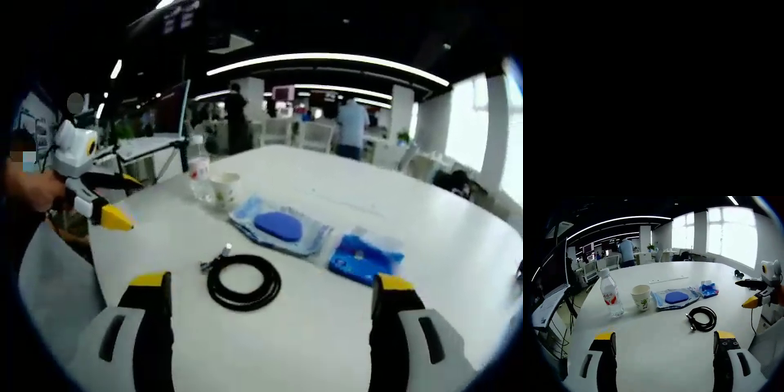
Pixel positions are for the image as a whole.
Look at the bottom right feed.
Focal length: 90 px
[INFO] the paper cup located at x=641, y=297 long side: 10 cm
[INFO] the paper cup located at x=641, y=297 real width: 6 cm
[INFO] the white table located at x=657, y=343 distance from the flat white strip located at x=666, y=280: 43 cm
